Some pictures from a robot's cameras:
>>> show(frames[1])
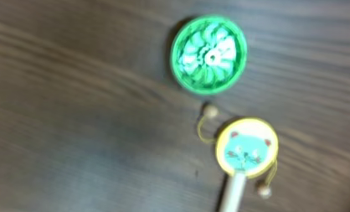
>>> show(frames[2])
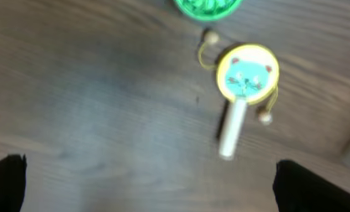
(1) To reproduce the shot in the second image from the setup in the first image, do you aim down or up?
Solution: down
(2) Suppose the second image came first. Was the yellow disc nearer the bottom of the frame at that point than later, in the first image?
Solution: no
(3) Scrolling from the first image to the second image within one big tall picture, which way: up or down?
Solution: down
